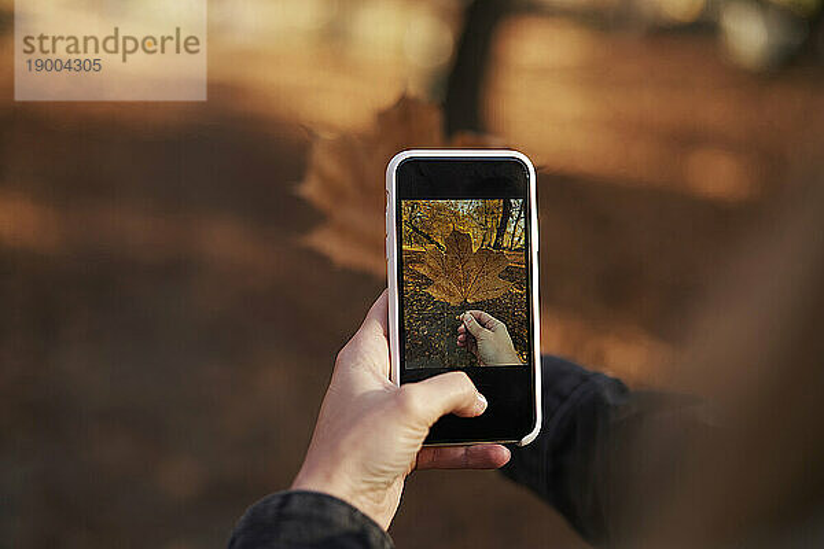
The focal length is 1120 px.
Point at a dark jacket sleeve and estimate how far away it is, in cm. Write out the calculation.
Position in the image: (593, 446)
Opposite edges: (567, 520), (617, 379)
Span in pixels = sqrt((617 - 567)^2 + (520 - 379)^2) = 150 px
True span: about 10.9 cm
Depth = focal length * true span / span in pixels = 1120 * 10.9 / 150 = 81.4 cm
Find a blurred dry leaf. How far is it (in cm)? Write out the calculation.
Position in the image: (364, 180)
Opposite edges: (315, 249), (429, 104)
Span in pixels = sqrt((429 - 315)^2 + (249 - 104)^2) = 184 px
True span: about 13.2 cm
Depth = focal length * true span / span in pixels = 1120 * 13.2 / 184 = 80.3 cm
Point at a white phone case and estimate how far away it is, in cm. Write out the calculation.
Position in the image: (394, 258)
Opposite edges: (425, 151), (521, 445)
Span in pixels = sqrt((521 - 425)^2 + (445 - 151)^2) = 309 px
True span: about 15.2 cm
Depth = focal length * true span / span in pixels = 1120 * 15.2 / 309 = 55.1 cm
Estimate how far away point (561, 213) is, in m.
0.815
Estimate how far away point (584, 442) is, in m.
0.811
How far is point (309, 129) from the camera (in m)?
0.800
